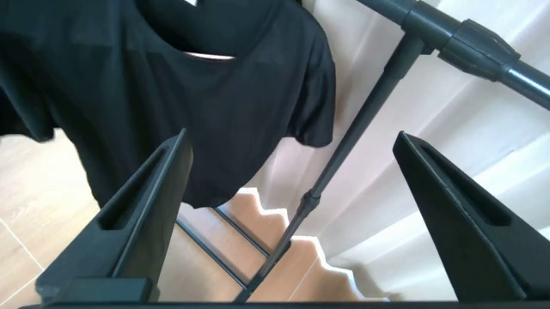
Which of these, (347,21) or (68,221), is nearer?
(347,21)

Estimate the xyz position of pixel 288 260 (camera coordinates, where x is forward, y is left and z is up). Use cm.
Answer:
(124.6, -6.9, -47.8)

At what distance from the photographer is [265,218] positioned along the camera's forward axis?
132.0cm

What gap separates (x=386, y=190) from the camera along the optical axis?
787mm

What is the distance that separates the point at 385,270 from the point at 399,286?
2.59 inches

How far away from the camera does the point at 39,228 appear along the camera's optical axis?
1092 millimetres

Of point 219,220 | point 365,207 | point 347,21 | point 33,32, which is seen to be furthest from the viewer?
point 219,220

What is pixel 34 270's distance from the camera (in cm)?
100.9

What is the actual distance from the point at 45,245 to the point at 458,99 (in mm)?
1427

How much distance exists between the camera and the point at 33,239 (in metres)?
1.068

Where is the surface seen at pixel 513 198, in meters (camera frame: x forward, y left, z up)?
(0.540, -0.475, -0.088)

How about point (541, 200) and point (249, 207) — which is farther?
point (249, 207)

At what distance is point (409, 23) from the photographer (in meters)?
0.242

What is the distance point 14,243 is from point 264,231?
3.218ft

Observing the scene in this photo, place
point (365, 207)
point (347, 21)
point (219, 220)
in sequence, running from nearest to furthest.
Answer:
point (347, 21), point (365, 207), point (219, 220)

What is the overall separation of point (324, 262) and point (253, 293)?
0.358m

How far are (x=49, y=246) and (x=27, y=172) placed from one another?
0.372 metres

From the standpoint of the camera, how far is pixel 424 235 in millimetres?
757

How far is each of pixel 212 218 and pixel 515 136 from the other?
1114 millimetres

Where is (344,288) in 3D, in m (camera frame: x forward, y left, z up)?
(1.233, -0.318, -0.602)

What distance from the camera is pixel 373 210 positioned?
87.3 cm

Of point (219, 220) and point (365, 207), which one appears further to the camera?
point (219, 220)

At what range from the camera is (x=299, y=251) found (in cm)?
128.0
